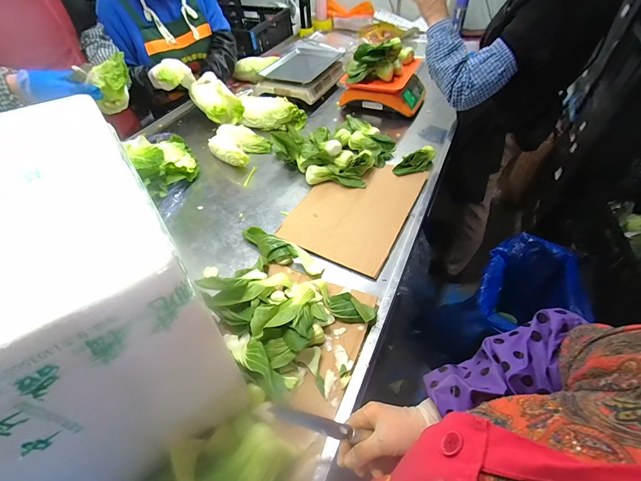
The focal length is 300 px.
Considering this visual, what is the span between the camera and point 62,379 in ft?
0.85

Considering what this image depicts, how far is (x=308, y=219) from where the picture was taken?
78.8 cm

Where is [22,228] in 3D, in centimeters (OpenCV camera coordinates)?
(-29.9, -1.2, 30.3)

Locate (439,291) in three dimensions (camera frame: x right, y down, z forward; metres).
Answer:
(0.524, 0.222, 1.329)

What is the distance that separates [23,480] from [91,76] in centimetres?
87.3

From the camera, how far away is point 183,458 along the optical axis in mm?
422

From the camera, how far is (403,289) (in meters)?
1.08

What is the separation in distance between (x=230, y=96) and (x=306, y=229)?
0.61m

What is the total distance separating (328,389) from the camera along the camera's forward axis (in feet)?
1.71

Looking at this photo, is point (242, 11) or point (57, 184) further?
point (242, 11)

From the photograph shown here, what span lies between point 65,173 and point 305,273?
17.66 inches

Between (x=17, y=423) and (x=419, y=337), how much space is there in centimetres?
117.7

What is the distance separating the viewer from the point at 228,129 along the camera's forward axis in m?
1.02

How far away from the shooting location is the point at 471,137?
928mm

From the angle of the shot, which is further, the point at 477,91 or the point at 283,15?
the point at 283,15

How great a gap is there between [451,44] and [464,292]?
1.00m

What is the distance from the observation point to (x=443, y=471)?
0.753 feet

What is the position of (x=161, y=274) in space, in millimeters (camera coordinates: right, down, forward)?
(-136, 29, 259)

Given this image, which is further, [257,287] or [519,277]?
[519,277]

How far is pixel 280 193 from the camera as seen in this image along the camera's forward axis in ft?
2.90

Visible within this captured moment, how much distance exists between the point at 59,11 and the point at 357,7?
4.729 ft

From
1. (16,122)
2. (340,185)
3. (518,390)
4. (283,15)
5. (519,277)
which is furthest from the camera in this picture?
(283,15)

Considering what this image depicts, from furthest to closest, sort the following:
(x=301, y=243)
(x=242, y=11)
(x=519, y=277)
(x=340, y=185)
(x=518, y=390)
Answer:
(x=242, y=11) > (x=519, y=277) > (x=340, y=185) > (x=301, y=243) > (x=518, y=390)
